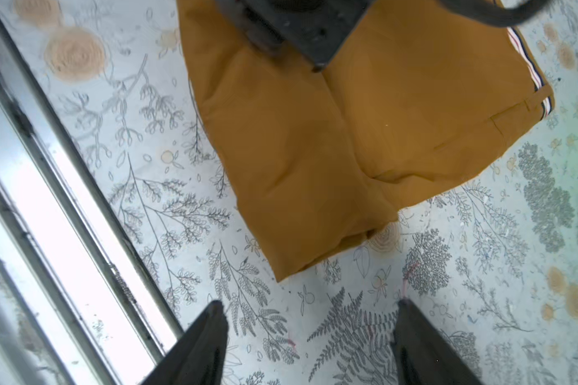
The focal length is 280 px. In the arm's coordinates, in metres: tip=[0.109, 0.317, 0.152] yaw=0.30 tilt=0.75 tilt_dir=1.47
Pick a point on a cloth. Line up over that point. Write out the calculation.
Cloth: pixel (340, 144)
Where the gripper would land: (249, 259)
Error right in the picture ~ 0.056 m
Error up in the picture ~ 0.082 m
Picture right, in the arm's axes = (cos(yaw), sin(yaw)) = (cos(0.30), sin(0.30)) = (0.955, 0.296)
Picture up, in the arm's axes = (-sin(yaw), cos(yaw)) = (-0.296, 0.955)
Move = error right * picture right + error up * picture up = 0.056 * (0.955, 0.296) + 0.082 * (-0.296, 0.955) = (0.029, 0.095) m
New position = tip + move = (0.109, 0.317) + (0.029, 0.095) = (0.138, 0.412) m
Distance to move = sqrt(0.029**2 + 0.095**2) = 0.099 m
Lined up already (within 0.02 m)? 0.099 >= 0.02, so no
